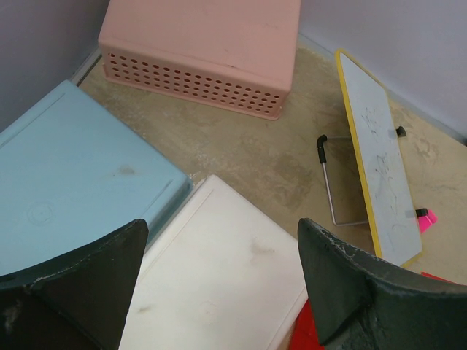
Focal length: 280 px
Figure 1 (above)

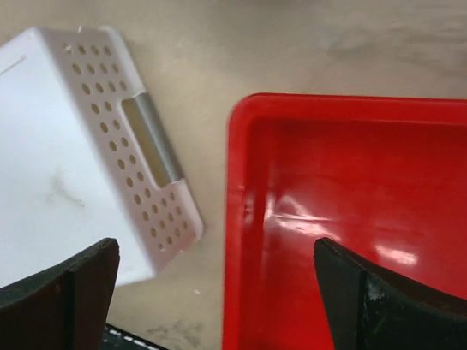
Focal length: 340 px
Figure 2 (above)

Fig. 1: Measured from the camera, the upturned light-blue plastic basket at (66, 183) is 0.31 m away.
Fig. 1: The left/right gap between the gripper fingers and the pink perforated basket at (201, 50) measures 0.04 m to the left.
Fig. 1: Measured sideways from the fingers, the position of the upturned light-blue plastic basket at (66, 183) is 0.18 m to the left.
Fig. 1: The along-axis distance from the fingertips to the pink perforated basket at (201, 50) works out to 0.31 m.
